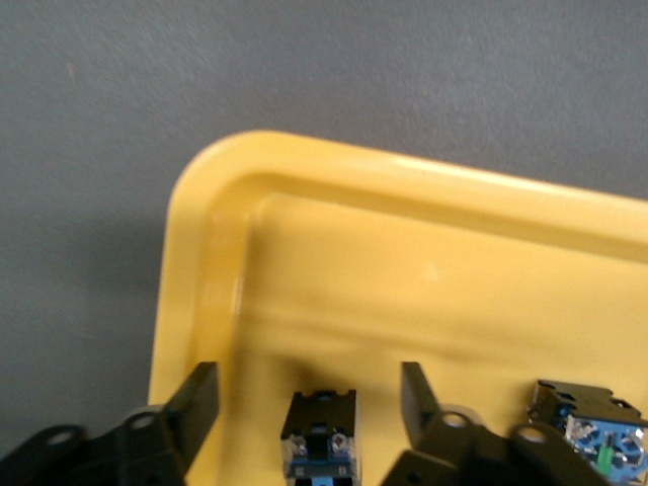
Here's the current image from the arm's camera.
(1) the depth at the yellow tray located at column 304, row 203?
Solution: Roughly 6.7 inches.
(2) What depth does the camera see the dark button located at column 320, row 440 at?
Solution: Roughly 5.8 inches.
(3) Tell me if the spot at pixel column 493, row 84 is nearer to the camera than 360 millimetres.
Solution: Yes.
